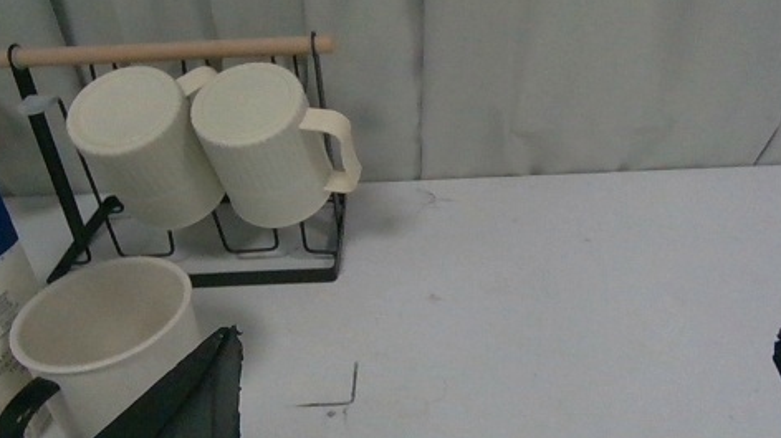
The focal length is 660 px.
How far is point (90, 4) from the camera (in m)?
0.534
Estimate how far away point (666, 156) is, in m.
0.637
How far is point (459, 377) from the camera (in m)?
0.431
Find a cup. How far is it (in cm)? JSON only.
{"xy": [257, 126], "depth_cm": 42.1}
